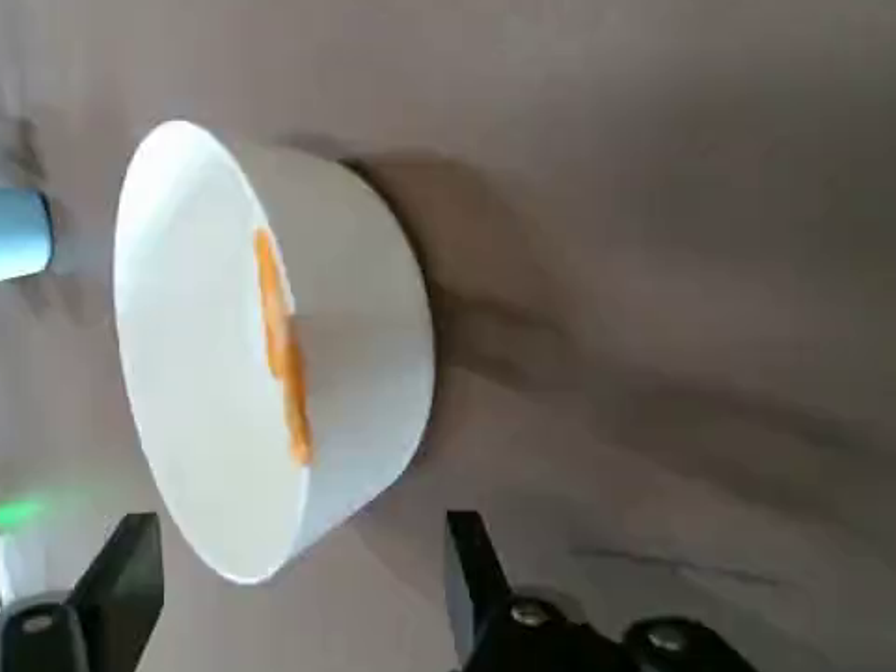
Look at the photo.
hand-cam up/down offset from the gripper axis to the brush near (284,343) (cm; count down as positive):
-4.4
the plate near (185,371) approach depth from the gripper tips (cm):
8.0
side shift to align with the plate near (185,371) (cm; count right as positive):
-4.3
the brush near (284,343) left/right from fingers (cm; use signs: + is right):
-0.3
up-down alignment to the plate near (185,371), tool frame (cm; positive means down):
-1.6
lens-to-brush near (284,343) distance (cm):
13.7
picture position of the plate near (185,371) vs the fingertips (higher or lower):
higher
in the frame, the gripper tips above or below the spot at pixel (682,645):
above
